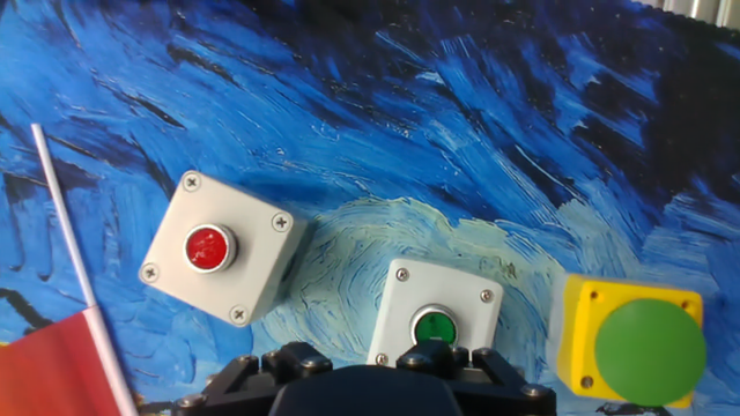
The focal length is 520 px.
How much is the width of the small red button seen at (206, 246)? In cm, please. Digits only. Answer: 2.5
